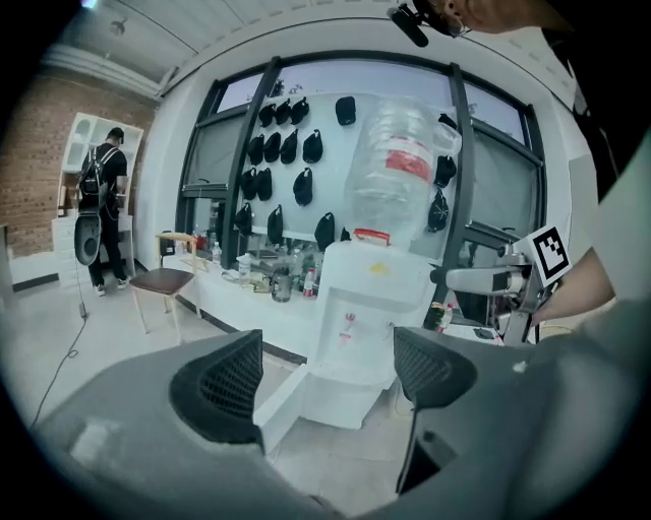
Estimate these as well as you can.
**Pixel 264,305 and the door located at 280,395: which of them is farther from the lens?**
Pixel 264,305.

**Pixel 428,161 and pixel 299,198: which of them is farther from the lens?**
Pixel 299,198.

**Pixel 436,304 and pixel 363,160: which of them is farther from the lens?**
Pixel 436,304.

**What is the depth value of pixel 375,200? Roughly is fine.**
15 inches.

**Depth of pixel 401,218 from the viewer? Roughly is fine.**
15 inches.

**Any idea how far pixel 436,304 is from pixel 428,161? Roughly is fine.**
34 inches.

